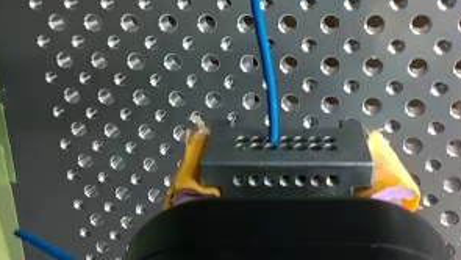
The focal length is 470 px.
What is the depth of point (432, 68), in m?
0.216
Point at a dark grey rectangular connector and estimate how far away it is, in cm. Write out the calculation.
Pixel: (319, 163)
Endpoints: (201, 161), (370, 157)
Size in pixels = sqrt((370 - 201)^2 + (161 - 157)^2) = 169 px
Real size ≈ 4.0 cm
Depth = focal length * real size / size in pixels = 470 * 4.0 / 169 = 11.1 cm
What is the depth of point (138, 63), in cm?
24.6
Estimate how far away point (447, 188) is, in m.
0.238
